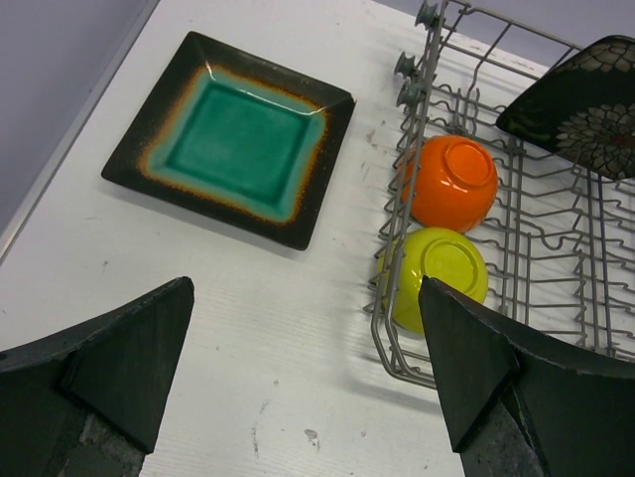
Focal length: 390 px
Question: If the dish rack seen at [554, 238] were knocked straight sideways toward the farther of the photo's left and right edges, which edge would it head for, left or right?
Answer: left

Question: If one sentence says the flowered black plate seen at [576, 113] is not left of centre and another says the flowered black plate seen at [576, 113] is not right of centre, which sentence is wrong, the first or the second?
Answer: the second

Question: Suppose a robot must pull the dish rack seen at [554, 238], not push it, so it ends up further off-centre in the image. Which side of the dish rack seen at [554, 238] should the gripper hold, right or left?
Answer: right

